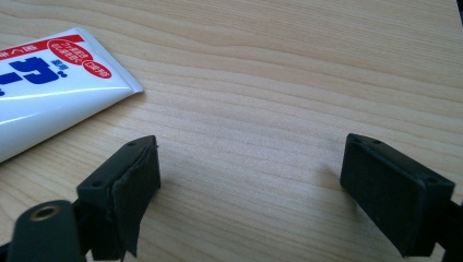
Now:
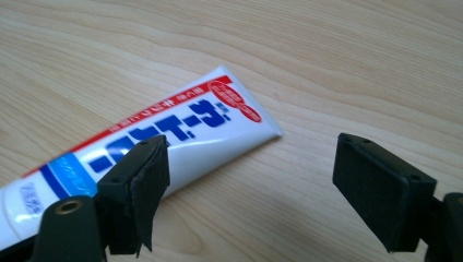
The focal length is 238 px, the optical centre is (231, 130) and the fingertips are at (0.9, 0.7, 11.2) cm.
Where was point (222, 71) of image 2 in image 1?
[75, 31]
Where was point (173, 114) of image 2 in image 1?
out of view
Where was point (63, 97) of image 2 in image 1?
out of view
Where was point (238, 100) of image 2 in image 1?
[84, 57]
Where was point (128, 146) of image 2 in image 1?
out of view
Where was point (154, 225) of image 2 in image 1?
out of view
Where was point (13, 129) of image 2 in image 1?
out of view
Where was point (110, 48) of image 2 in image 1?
out of view
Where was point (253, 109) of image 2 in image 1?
[103, 66]
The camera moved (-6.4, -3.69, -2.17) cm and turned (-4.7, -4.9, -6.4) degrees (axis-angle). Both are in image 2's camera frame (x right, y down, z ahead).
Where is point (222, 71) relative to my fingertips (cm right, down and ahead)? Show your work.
Match in image 1: (75, 31)
Lens distortion: small
Corrected for the turn = (75, 31) rotated by (4.7, 4.9, 6.4) degrees = (110, -3)
Parallax in x = 110 − 222 = -112 px
Pixels from centre = 110 − 231 = -121 px
Depth = (focal length × move right − pixels from centre × move ahead) / parallax = (238 × (-6.4) − (-121) × (-2.17)) / (-112) = (-1523.2 − 262.57) / (-112) = -1785.77 / (-112) = 15.9 cm
Right of the camera = (x − centre x) × depth / focal length = (222 − 231) × 15.9 / 238 = -0.6 cm
Down from the camera = (y − centre y) × depth / focal length = (71 − 130) × 15.9 / 238 = -3.9 cm
Offset = (right, down, depth) − fingertips = (-0.6, -3.9, 15.9) − (0.9, 0.7, 11.2) = (-1.5, -4.6, 4.7) cm
Between the fingers? no
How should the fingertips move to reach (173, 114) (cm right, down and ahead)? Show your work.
Match in image 1: out of view, so can't triangulate
Depth ≈ 13.2 cm
Right of the camera = (x − centre x) × depth / focal length = (173 − 231) × 13.2 / 238 = -3.2 cm
Down from the camera = (y − centre y) × depth / focal length = (114 − 130) × 13.2 / 238 = -0.9 cm
Offset = (right, down, depth) − fingertips = (-3.2, -0.9, 13.2) − (0.9, 0.7, 11.2) = (-4.1, -1.6, 2.0) cm
Between the fingers? no
